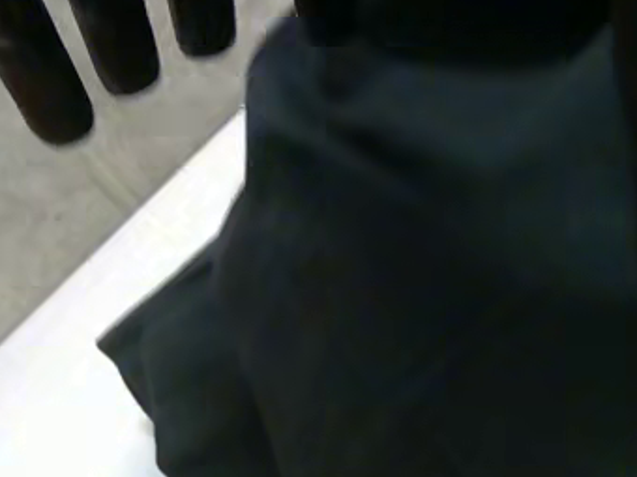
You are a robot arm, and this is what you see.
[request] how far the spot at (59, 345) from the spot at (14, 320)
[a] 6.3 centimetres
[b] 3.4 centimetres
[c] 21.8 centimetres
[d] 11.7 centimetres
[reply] [d] 11.7 centimetres
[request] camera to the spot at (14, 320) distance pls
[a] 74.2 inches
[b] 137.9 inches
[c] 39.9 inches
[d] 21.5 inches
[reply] [d] 21.5 inches
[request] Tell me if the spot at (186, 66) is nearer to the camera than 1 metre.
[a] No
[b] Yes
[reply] [b] Yes
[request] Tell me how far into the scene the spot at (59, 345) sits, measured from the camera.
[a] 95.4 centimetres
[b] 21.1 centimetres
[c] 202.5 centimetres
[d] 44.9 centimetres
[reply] [d] 44.9 centimetres
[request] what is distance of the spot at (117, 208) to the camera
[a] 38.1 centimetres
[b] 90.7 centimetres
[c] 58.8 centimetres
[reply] [c] 58.8 centimetres
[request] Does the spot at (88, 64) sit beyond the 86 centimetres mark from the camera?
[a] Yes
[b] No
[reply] [b] No
